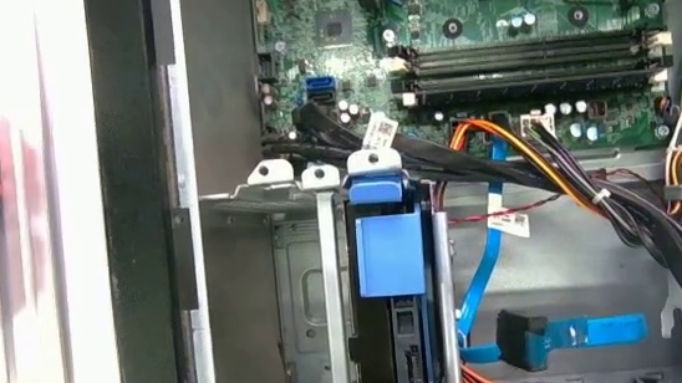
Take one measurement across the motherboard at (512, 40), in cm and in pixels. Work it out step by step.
Physical size ≈ 23.6 cm
Edge pixels: (256, 40), (666, 40)
Apparent size = 666 − 256 = 410 px
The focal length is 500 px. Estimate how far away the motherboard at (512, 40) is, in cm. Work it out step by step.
Distance = focal length × physical size / apparent size = 500 × 23.6 / 410 = 28.8 cm
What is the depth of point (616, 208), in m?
0.238
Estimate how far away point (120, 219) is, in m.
0.147
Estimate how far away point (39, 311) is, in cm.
33.1
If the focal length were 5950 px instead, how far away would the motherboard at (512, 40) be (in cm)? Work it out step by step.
Distance = focal length × physical size / apparent size = 5950 × 23.6 / 410 = 342.5 cm
